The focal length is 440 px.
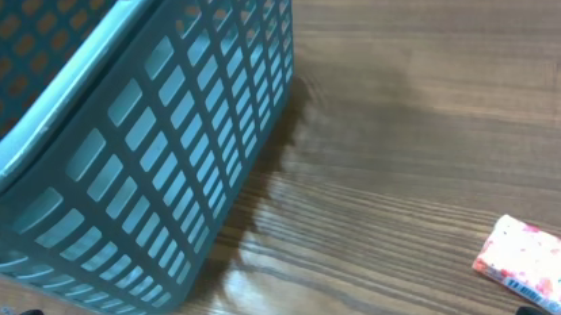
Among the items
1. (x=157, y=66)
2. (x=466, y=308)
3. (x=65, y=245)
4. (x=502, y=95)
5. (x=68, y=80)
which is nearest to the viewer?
(x=68, y=80)

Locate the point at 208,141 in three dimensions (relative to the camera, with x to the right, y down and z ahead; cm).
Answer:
(-5.8, -1.3, 35.5)

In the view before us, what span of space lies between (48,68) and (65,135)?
349mm

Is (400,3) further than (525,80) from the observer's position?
Yes

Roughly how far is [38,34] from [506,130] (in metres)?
0.511

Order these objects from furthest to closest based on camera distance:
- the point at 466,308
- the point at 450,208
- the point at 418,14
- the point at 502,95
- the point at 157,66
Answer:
the point at 418,14, the point at 502,95, the point at 450,208, the point at 466,308, the point at 157,66

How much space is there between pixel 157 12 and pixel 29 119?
0.084 metres

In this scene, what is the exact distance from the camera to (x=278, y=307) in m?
0.399

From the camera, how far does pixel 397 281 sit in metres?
0.393

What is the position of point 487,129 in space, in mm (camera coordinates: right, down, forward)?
(224, -31, 476)

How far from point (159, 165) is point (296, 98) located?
0.298 meters

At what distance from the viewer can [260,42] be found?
1.298 feet

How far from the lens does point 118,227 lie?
265 millimetres

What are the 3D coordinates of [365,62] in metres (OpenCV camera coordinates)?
(0.109, -0.121, 0.570)

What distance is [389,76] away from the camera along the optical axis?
54.9 cm

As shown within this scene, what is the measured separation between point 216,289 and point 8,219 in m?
0.254

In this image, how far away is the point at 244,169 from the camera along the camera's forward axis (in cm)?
45.5

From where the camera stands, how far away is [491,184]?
436 mm

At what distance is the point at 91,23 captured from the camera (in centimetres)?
52.8

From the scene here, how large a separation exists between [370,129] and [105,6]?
35.2 centimetres

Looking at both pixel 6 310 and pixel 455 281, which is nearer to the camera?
pixel 455 281

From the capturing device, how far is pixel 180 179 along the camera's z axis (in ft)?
1.052

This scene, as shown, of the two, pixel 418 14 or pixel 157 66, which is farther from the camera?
pixel 418 14
